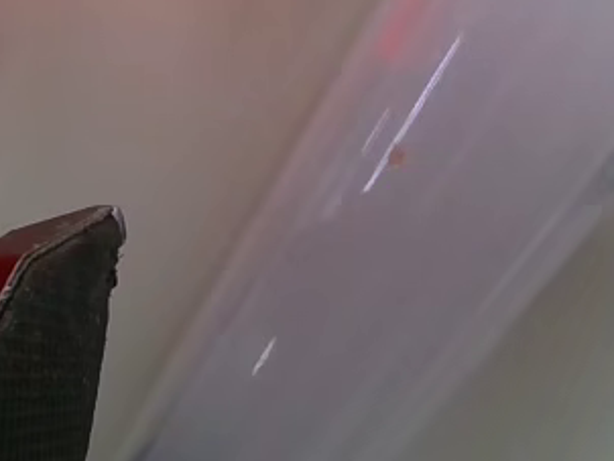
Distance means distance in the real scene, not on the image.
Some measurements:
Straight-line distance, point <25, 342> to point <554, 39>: 6.5 centimetres.
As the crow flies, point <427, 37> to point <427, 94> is 0.7 centimetres.
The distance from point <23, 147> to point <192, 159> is 4.0 centimetres.
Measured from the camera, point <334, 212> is 11.3 centimetres away.
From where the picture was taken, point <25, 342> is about 7.2 centimetres away.
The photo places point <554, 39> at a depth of 9.1 centimetres.
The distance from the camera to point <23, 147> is 14.8 centimetres.
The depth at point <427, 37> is 10.1 centimetres.
